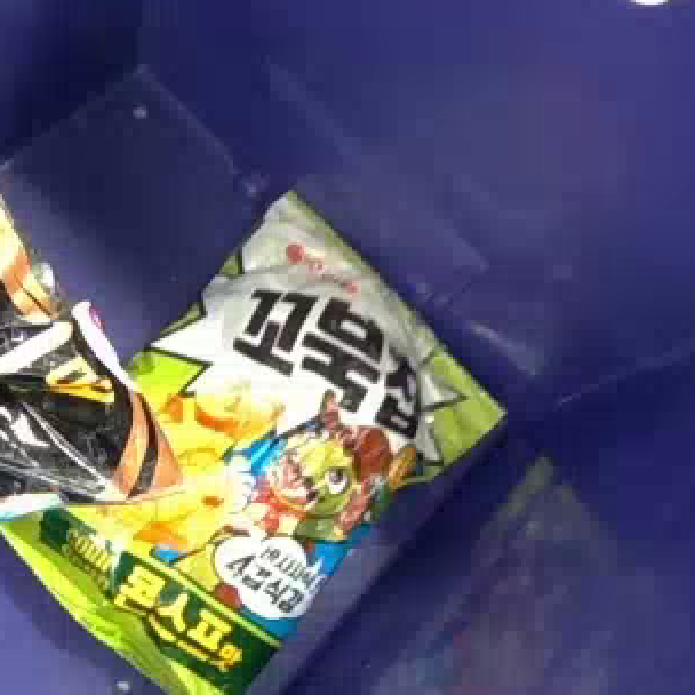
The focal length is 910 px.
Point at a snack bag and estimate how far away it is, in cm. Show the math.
Position in the image: (300, 389)
Edge pixels: (101, 636), (397, 298)
Size in the image = √((397 - 101)² + (636 - 298)²) = 449 px
True size ≈ 19.6 cm
Distance = focal length × true size / size in the image = 910 × 19.6 / 449 = 39.7 cm
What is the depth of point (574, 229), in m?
0.330
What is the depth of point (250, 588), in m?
0.366
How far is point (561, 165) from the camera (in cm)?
31.4
